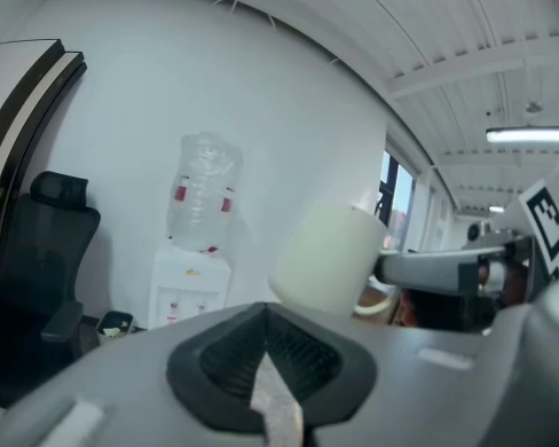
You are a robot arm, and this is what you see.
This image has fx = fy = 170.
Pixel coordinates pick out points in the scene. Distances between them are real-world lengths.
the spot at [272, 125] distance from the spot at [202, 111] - 48 centimeters
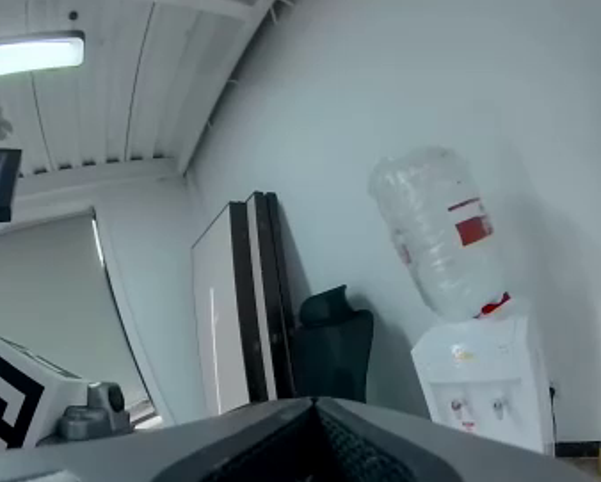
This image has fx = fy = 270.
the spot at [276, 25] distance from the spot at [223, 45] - 36 centimeters
